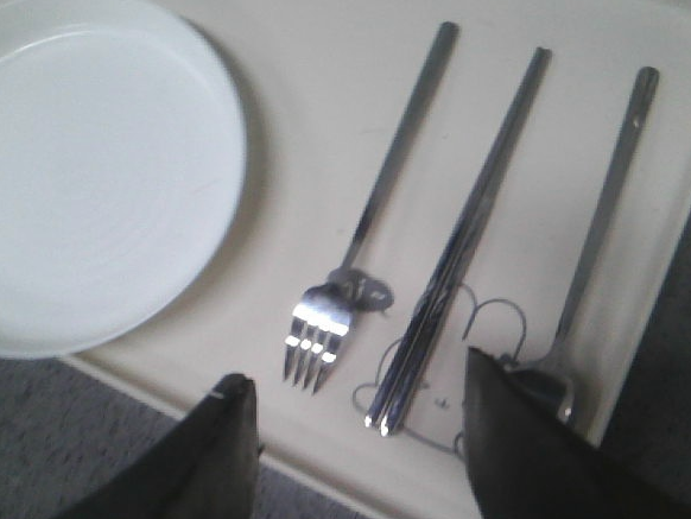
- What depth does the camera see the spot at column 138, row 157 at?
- 11.2 inches
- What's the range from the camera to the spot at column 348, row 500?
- 9.7 inches
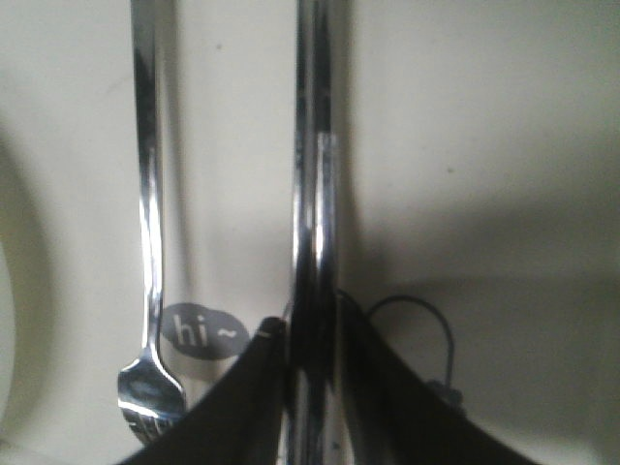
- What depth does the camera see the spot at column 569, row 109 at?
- 4.0 inches
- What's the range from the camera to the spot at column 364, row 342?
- 3.8 inches
